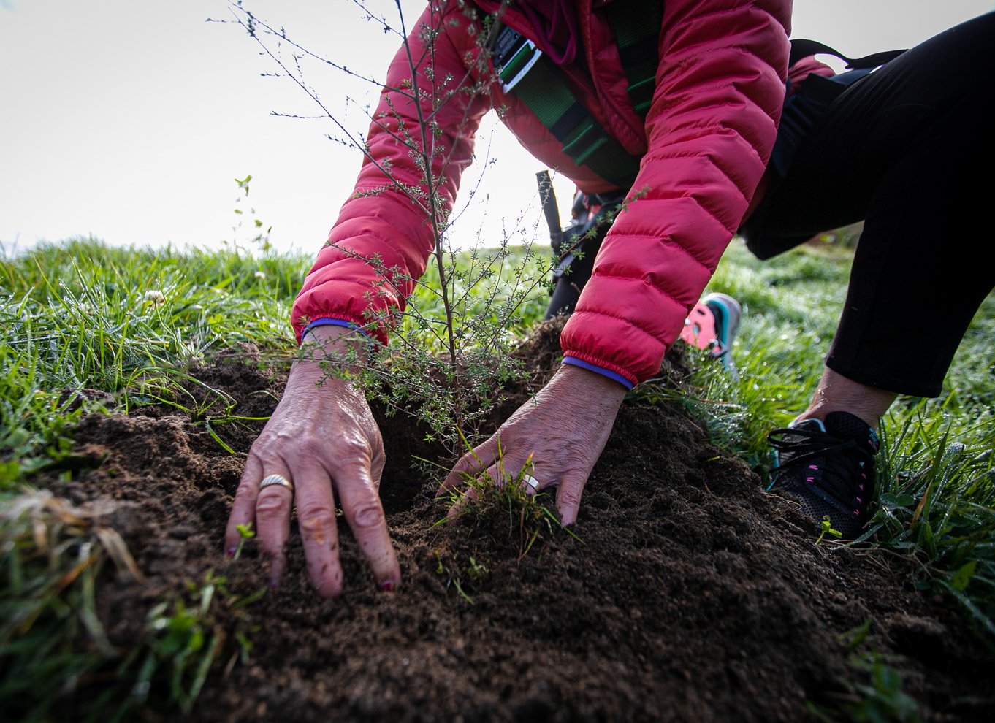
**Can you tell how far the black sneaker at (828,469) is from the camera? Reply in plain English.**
The camera is separated from the black sneaker at (828,469) by 61.8 centimetres.

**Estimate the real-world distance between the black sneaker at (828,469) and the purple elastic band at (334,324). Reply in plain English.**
Straight-line distance, the black sneaker at (828,469) to the purple elastic band at (334,324): 55.4 centimetres.

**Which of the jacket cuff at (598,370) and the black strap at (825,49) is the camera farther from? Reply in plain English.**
Ranking the jacket cuff at (598,370) and the black strap at (825,49) by depth, the farther comes out as the black strap.

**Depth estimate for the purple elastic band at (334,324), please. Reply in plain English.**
The purple elastic band at (334,324) sits 56.6 centimetres from the camera.

